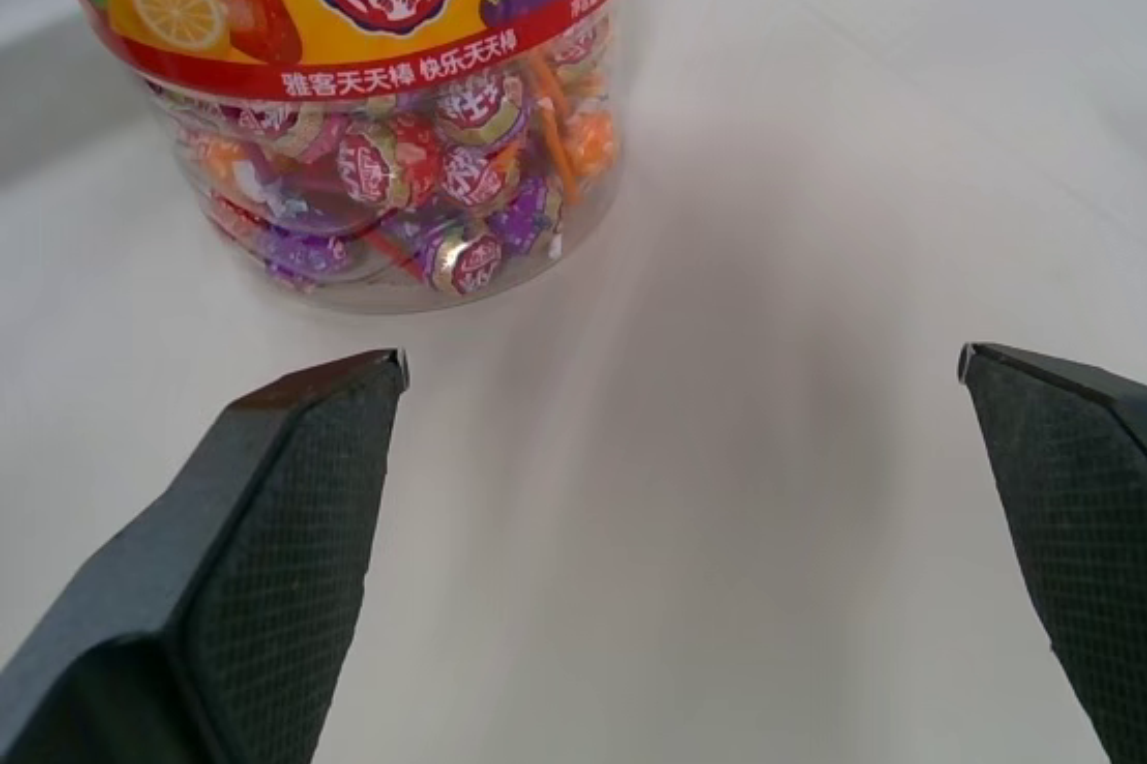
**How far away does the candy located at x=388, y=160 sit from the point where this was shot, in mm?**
200 mm

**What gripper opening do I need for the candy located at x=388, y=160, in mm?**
24 mm

